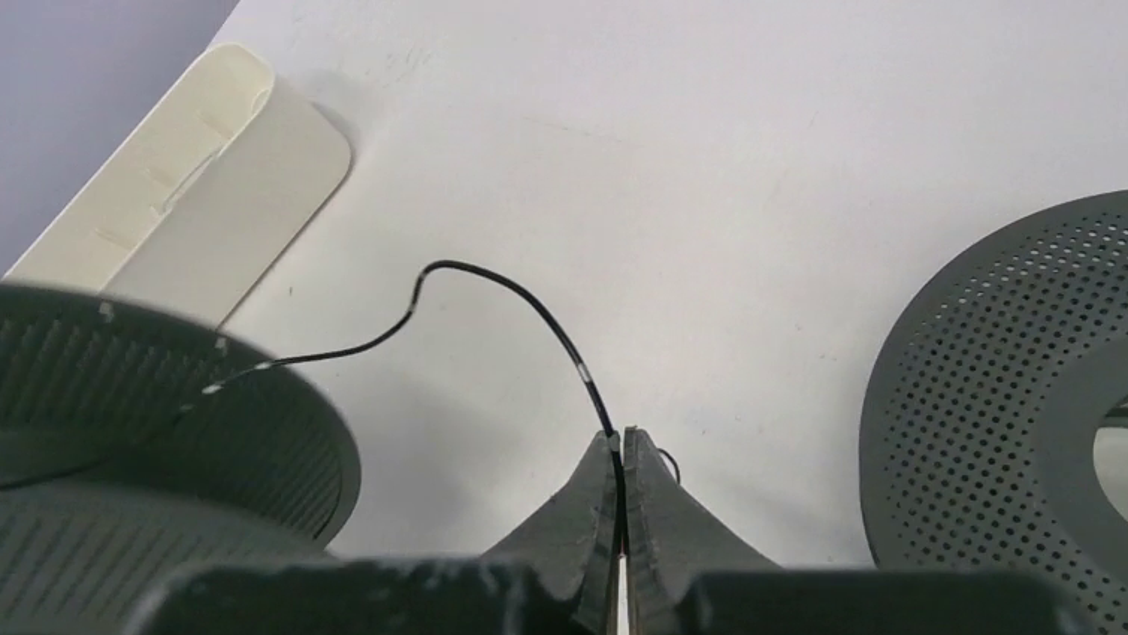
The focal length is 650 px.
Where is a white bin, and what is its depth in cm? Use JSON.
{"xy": [168, 238], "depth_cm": 40.4}
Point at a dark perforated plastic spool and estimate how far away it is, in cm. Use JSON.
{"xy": [1095, 307], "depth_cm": 22.0}
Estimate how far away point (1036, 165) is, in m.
0.310
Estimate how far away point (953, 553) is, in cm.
20.9
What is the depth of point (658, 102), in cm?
40.1
